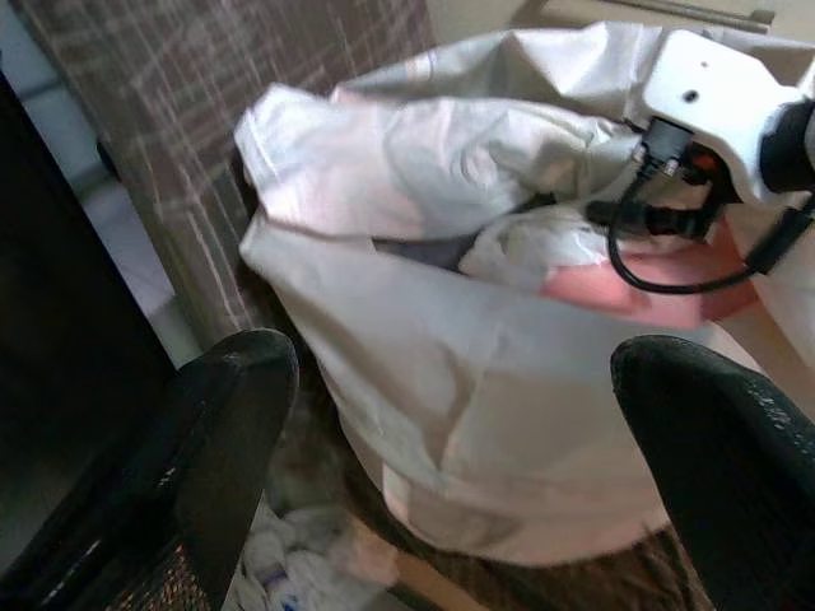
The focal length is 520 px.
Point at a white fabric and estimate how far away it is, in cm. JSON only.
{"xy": [471, 387], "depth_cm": 25.5}
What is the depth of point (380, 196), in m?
0.357
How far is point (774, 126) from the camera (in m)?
0.251
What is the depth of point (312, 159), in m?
0.343
